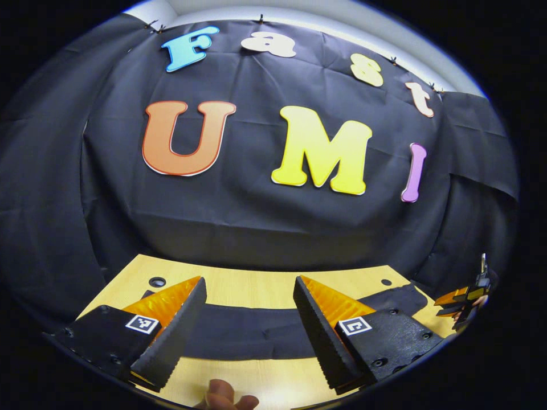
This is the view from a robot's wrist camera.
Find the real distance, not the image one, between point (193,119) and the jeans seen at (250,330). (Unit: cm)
66.6 cm
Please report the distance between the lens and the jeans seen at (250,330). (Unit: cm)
31.6 cm
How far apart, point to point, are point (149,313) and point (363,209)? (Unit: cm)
68.7 cm
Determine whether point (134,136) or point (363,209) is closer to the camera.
point (134,136)
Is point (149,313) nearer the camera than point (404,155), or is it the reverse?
point (149,313)
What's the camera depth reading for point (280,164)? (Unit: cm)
52.7 cm
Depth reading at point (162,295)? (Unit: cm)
9.3 cm
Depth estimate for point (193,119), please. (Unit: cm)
46.2 cm
